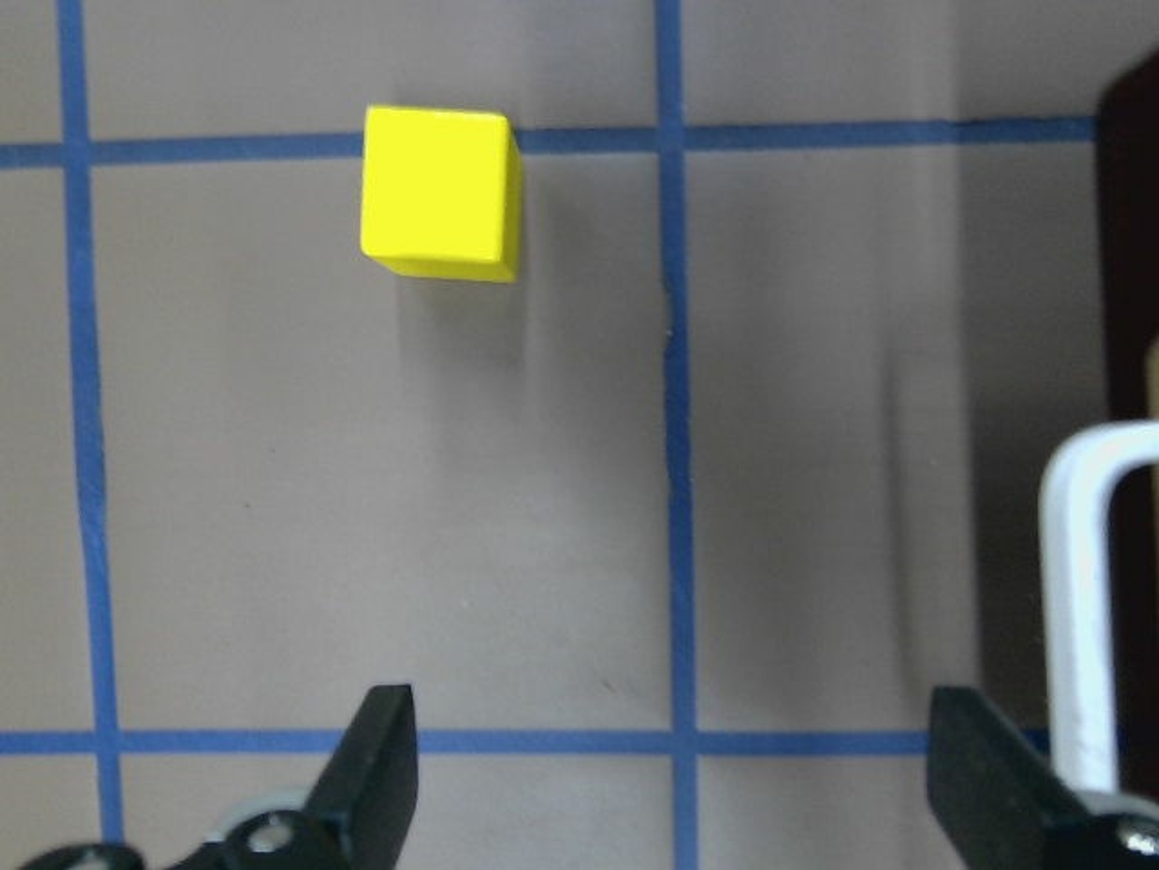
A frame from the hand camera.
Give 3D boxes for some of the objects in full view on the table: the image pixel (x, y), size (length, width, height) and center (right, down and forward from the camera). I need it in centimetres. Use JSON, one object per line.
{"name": "yellow cube", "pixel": [442, 187], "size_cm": [5.3, 5.2, 4.9], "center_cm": [-4.7, -8.4, 31.0]}

